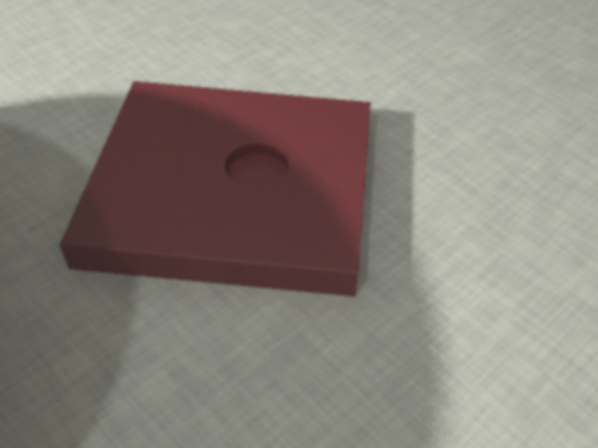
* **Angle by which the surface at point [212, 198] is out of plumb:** 90°
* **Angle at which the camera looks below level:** 48°
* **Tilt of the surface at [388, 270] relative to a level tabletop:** 0°
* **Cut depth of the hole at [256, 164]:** 0.6cm
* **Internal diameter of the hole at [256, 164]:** 2.7cm
